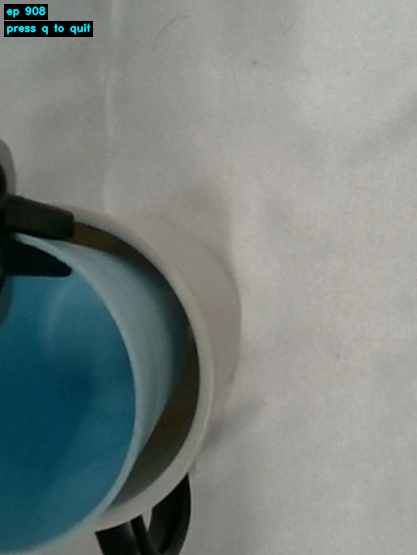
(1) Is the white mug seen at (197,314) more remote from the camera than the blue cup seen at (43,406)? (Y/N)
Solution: N.
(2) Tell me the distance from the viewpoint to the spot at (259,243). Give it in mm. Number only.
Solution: 243
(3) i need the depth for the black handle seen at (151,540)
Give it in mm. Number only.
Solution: 198
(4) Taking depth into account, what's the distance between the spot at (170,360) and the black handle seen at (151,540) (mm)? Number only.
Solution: 67
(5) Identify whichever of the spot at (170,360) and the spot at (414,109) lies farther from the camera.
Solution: spot at (414,109)
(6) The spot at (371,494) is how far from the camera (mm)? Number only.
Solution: 241
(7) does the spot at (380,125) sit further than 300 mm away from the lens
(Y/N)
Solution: N.
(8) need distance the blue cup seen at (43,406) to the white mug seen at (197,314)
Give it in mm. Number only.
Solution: 74
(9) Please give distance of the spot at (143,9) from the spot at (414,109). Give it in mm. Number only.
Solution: 116
